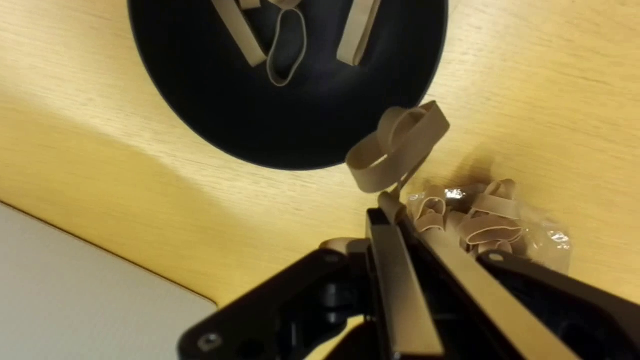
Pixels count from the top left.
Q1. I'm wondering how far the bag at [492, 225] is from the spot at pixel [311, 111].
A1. 166 mm

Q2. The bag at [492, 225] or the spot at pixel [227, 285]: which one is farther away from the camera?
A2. The spot at pixel [227, 285]

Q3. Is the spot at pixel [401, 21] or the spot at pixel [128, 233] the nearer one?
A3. The spot at pixel [401, 21]

